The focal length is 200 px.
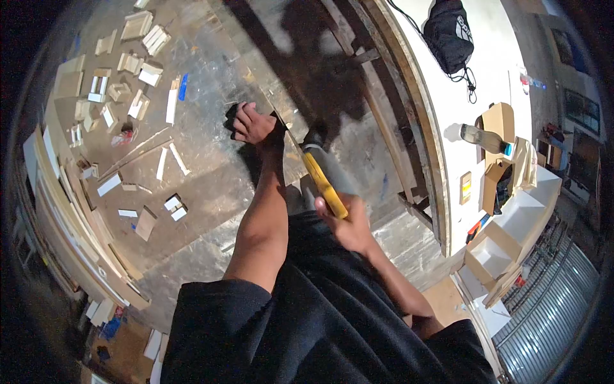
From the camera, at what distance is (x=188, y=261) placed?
55.00 inches

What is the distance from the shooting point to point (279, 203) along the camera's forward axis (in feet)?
1.153

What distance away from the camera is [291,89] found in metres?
1.085

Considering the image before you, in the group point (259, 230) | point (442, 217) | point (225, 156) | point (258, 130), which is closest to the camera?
point (259, 230)

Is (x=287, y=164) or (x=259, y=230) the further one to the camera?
(x=287, y=164)

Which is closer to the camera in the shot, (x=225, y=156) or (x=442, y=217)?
(x=225, y=156)

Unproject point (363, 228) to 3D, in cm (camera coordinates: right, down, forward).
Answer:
(8.6, 6.2, 31.4)

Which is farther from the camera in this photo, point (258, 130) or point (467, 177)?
point (467, 177)

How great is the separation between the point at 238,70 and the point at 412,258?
87.07 inches

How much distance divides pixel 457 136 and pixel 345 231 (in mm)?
673

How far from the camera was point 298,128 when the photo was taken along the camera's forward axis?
119.5cm

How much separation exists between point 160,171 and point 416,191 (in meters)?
1.746

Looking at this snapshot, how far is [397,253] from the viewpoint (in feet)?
5.766

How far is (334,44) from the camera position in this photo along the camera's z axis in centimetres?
98.0

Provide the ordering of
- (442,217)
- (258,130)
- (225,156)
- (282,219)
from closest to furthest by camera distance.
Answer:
(282,219) → (258,130) → (225,156) → (442,217)

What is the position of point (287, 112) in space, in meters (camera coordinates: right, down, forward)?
(-0.141, -0.479, 1.129)

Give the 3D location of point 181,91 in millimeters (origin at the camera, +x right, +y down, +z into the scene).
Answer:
(-341, -264, 391)

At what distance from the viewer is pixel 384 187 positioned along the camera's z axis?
1.488 meters

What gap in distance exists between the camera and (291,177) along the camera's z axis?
1.819 feet

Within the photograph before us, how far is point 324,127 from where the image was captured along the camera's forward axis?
122.0 centimetres

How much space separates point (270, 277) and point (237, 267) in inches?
1.83

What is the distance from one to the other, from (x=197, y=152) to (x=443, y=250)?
131.1cm

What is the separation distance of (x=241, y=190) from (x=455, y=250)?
1228mm
